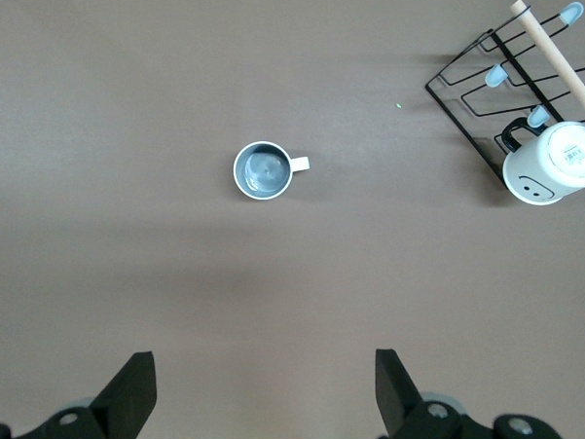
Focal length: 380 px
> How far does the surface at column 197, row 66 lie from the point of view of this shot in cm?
60.5
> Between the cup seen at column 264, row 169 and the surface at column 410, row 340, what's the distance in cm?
39.3
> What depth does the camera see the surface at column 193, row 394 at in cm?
68.2
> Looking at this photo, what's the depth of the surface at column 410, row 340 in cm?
66.6
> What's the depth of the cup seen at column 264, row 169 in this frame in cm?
62.0
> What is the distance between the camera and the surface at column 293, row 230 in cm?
64.2
